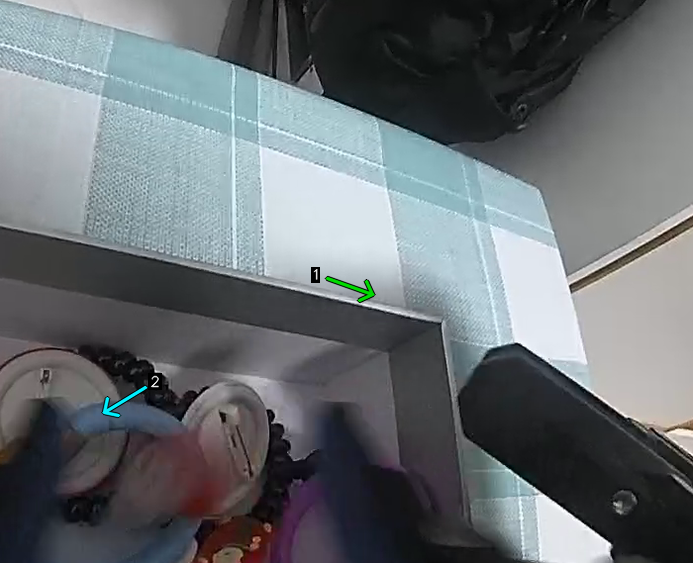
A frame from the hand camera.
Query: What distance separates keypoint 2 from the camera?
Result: 5.5 inches.
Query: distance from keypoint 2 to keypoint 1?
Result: 5.5 inches.
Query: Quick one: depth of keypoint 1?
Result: 10.2 inches.
